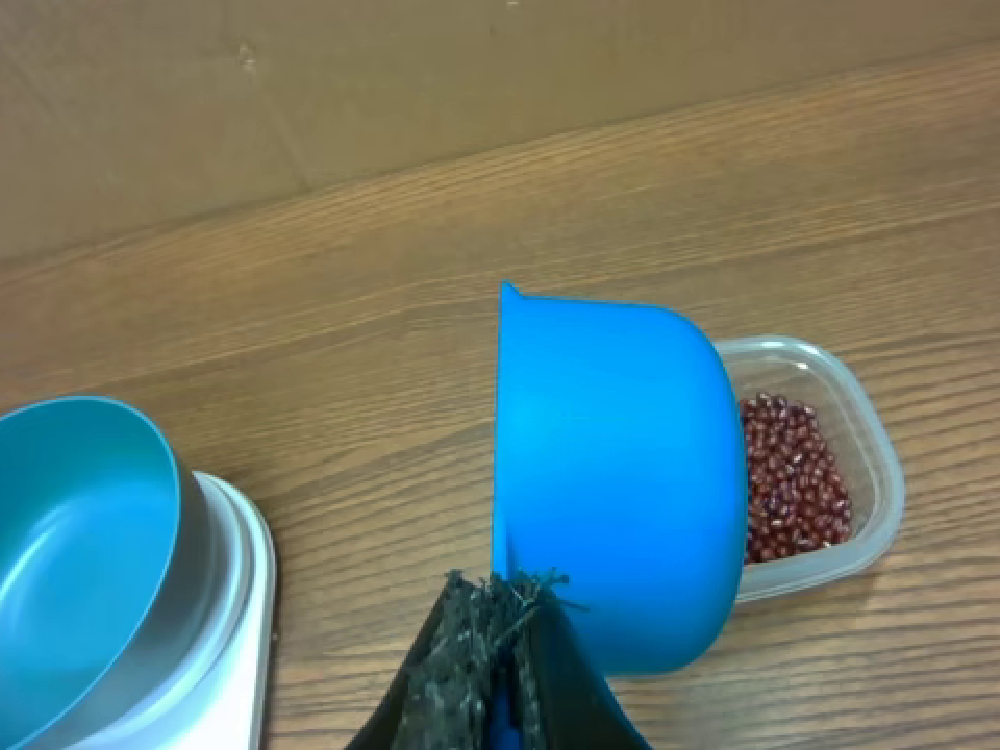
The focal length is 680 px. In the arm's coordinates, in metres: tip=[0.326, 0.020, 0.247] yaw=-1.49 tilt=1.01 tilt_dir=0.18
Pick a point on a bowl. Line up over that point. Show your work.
Bowl: pixel (784, 365)
Going straight down, the gripper lands at: (606, 749)
Gap right in the picture ≈ 0.099 m
Gap up in the picture ≈ 0.159 m
Picture right, in the arm's axes = (cos(yaw), sin(yaw)) = (cos(-1.49), sin(-1.49)) = (0.081, -0.997)
Picture up, in the arm's axes = (-sin(yaw), cos(yaw)) = (0.997, 0.081)
Move = gap right · picture right + gap up · picture up = 0.099 · (0.081, -0.997) + 0.159 · (0.997, 0.081) = (0.167, -0.086) m
Target = tip + move = (0.326, 0.020) + (0.167, -0.086) = (0.493, -0.066) m
Distance to move = √(0.167² + (-0.086)²) = 0.188 m
Lined up already (within 0.02 m)? 0.188 ≥ 0.02, so no
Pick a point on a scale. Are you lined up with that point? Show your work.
Scale: pixel (201, 715)
Going straight down, the gripper lands at: (606, 749)
Gap right in the picture ≈ -0.191 m
Gap up in the picture ≈ 0.012 m
Picture right, in the arm's axes = (cos(yaw), sin(yaw)) = (cos(-1.49), sin(-1.49)) = (0.081, -0.997)
Picture up, in the arm's axes = (-sin(yaw), cos(yaw)) = (0.997, 0.081)
Move = gap right · picture right + gap up · picture up = -0.191 · (0.081, -0.997) + 0.012 · (0.997, 0.081) = (-0.004, 0.191) m
Target = tip + move = (0.326, 0.020) + (-0.004, 0.191) = (0.322, 0.211) m
Distance to move = √((-0.004)² + 0.191²) = 0.191 m
Lined up (within 0.02 m)? 0.191 ≥ 0.02, so no
